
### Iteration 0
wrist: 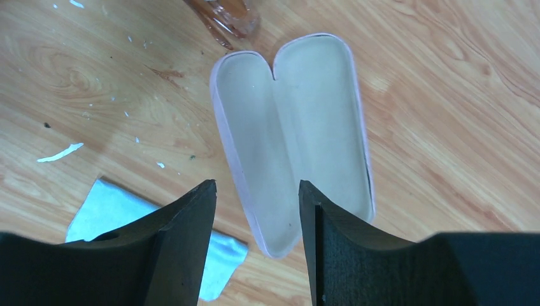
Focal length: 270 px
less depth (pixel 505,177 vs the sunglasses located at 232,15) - The sunglasses located at 232,15.

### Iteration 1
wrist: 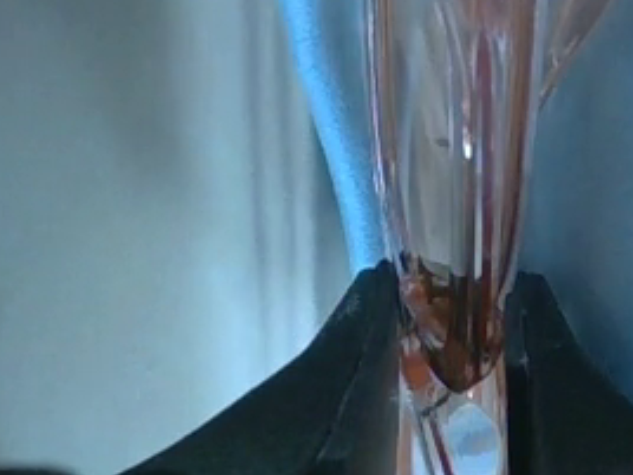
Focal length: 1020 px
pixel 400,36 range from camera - 11.4 centimeters.
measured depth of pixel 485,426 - 12.6 centimeters.
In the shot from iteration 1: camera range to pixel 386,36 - 11.6 centimeters.

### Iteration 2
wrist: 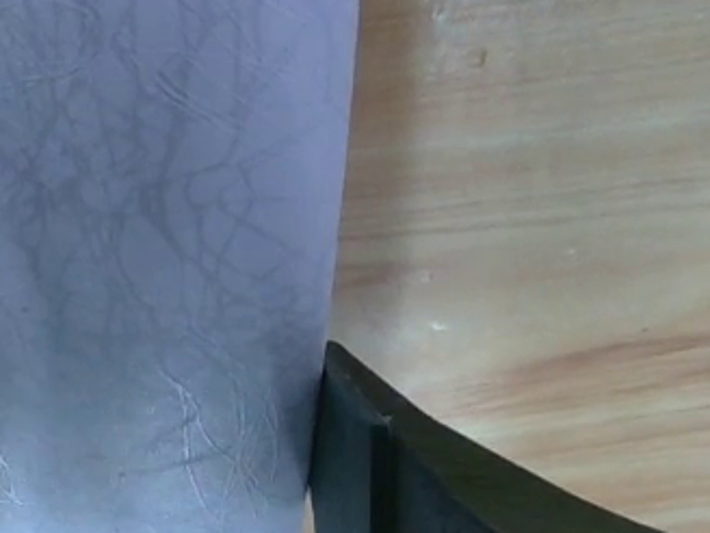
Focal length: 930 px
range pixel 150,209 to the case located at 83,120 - 1.3 centimeters.
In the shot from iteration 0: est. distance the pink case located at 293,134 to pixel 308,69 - 5.5 centimeters.
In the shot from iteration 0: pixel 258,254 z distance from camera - 25.9 centimeters.
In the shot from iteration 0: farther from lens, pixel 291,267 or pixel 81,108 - Pixel 291,267.
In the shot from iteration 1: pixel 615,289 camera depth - 11.0 centimeters.
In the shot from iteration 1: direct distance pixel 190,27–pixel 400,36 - 3.7 centimeters.
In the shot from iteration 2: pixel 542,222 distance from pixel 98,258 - 7.8 centimeters.
